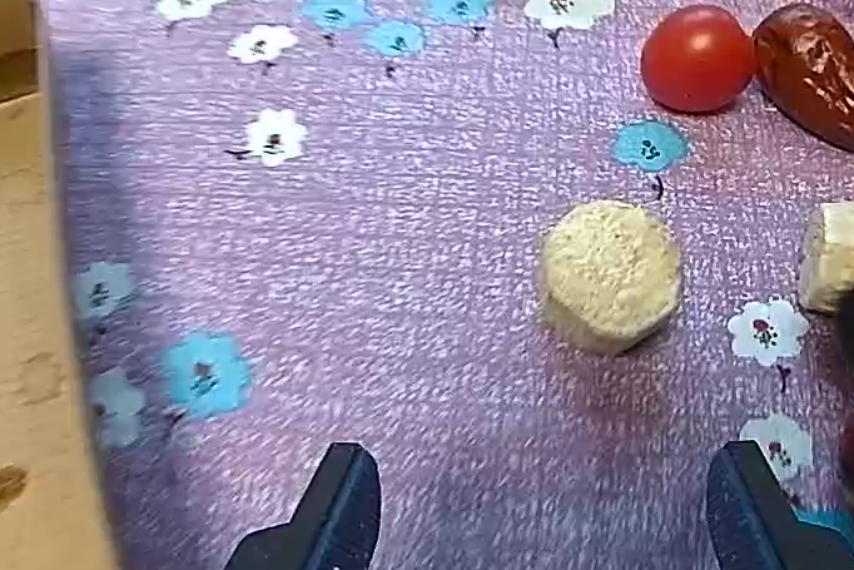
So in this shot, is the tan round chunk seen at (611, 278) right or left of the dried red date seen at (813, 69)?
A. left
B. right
A.
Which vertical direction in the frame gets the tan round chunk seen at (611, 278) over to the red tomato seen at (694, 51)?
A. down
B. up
B.
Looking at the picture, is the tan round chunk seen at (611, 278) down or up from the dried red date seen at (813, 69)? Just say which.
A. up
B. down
B.
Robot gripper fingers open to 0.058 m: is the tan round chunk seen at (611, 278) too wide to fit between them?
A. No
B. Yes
A.
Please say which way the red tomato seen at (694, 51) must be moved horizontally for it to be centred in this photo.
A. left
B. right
A.
